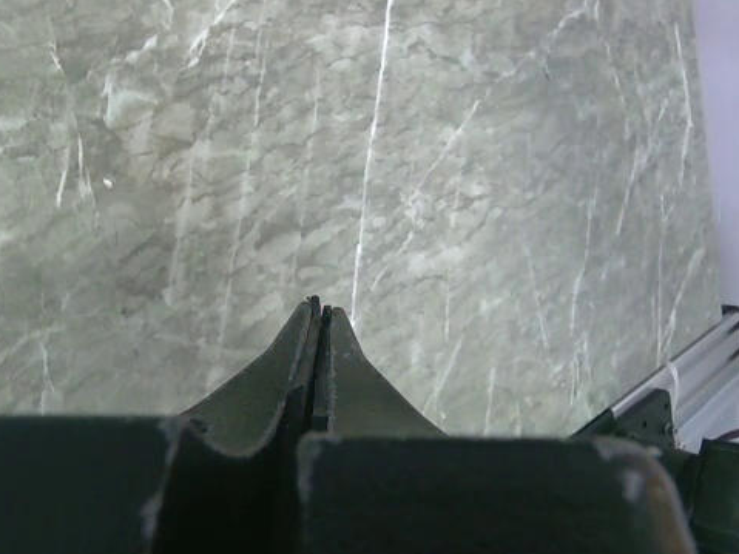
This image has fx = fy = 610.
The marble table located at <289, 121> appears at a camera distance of 12.1 inches.
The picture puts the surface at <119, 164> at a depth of 10.1 inches.
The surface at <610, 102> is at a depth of 19.7 inches.
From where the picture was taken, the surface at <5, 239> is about 9.1 inches away.
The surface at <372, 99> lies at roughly 13.5 inches from the camera.
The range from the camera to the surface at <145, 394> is 10.6 inches.
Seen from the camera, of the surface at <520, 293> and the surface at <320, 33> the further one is the surface at <520, 293>.
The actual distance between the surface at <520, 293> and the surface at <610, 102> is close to 7.6 inches.
